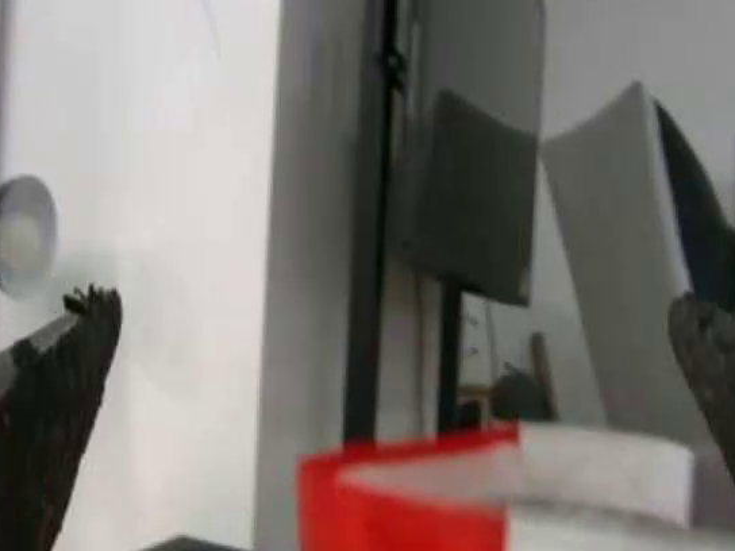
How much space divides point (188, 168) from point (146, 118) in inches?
3.88

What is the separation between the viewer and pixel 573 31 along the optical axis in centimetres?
282.5

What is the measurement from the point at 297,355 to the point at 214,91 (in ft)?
0.991

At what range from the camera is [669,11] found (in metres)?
2.664

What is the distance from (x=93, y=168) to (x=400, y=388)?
60.6cm

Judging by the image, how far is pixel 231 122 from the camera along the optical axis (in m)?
0.898

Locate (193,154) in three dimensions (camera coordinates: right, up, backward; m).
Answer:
(-0.245, 0.126, -0.920)

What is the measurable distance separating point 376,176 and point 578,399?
6.578ft

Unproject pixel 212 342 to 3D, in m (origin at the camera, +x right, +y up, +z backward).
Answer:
(-0.214, -0.070, -0.897)

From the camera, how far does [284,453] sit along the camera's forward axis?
3.037 ft

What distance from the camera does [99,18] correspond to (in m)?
1.005

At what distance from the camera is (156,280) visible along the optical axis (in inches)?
36.96

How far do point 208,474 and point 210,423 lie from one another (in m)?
0.053

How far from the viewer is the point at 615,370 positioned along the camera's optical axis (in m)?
1.815

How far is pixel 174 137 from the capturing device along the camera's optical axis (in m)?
0.935

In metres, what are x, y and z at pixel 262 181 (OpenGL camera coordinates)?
(-0.140, 0.092, -0.875)

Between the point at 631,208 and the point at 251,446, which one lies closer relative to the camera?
the point at 251,446

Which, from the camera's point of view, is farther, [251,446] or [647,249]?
[647,249]

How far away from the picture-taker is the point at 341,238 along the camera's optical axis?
3.398 feet

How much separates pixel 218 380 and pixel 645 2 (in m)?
2.417

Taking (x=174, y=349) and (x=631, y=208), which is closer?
(x=174, y=349)
